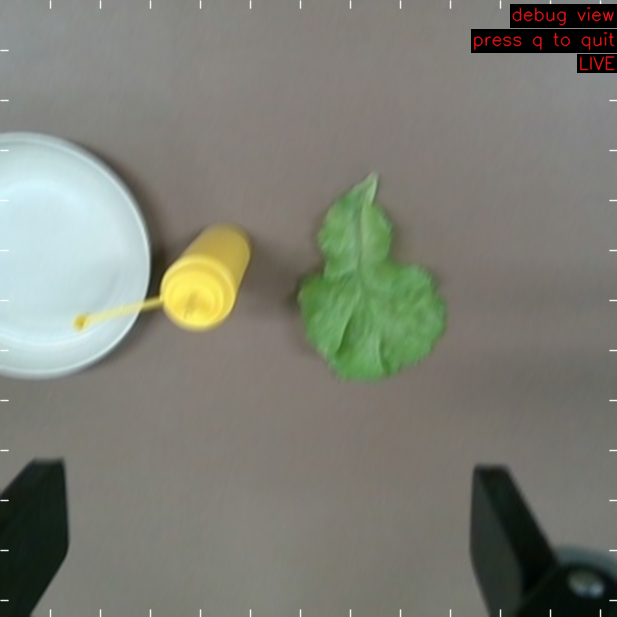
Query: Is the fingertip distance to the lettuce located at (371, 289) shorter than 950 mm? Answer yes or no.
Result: Yes.
